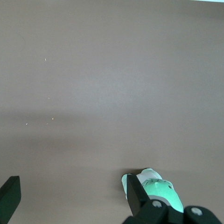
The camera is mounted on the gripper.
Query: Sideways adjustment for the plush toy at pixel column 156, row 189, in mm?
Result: right: 172 millimetres
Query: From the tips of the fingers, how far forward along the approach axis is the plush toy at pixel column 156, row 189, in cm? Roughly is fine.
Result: ~22 centimetres
